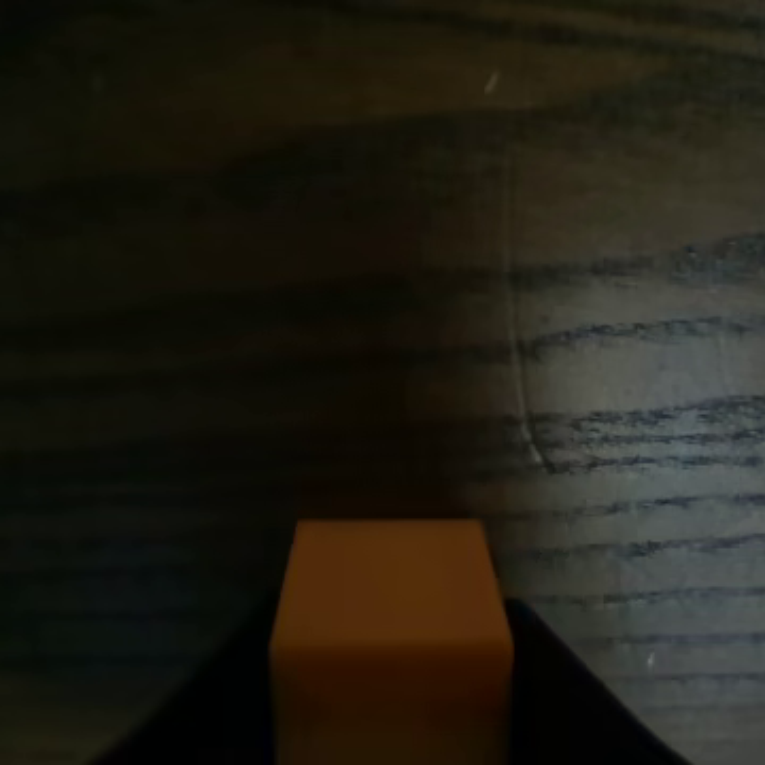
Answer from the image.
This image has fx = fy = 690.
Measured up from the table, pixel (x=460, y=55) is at 0.0 in.
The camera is 3.4 in above the table.
